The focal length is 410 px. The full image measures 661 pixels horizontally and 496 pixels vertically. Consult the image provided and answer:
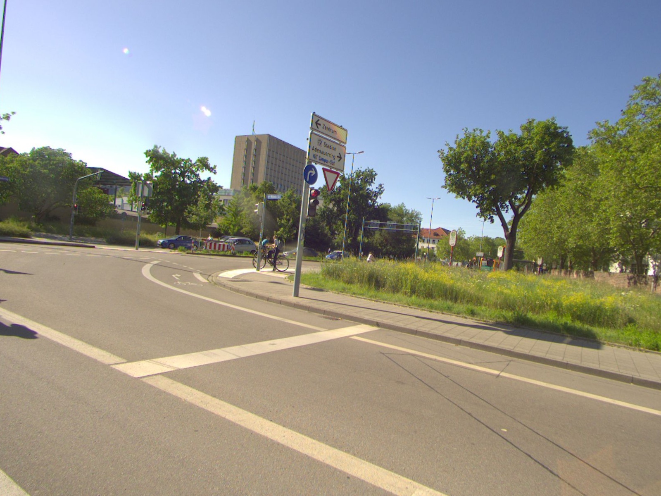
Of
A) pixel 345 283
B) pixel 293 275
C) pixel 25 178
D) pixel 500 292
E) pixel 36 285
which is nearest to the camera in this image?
pixel 36 285

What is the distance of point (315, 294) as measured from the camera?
43.9 feet

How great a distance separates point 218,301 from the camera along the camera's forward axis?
1057cm

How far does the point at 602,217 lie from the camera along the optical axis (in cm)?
3534

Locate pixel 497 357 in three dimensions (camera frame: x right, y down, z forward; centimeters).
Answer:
(324, 204, 775)

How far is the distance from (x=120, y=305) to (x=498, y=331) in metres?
8.57

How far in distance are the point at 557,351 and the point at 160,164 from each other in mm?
53441

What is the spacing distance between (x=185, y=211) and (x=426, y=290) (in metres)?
43.1

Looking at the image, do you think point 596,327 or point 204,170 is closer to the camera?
point 596,327

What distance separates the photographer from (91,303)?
8.18 metres

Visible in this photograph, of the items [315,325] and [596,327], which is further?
[596,327]

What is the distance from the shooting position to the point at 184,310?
8.61 meters

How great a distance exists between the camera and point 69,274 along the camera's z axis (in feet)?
39.3

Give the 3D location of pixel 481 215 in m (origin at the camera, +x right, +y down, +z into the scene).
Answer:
(9.69, -1.98, 25.90)

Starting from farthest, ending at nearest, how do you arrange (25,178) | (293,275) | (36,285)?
(25,178) → (293,275) → (36,285)

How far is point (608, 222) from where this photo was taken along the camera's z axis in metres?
35.3

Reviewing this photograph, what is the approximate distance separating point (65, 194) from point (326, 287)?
116 ft

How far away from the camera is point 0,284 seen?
892 centimetres

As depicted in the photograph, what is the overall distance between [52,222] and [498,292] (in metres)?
53.5

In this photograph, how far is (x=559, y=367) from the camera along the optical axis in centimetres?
750

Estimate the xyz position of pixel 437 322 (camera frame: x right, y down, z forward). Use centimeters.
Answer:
(277, 185, 1041)

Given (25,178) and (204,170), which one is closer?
(25,178)

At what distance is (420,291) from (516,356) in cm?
606
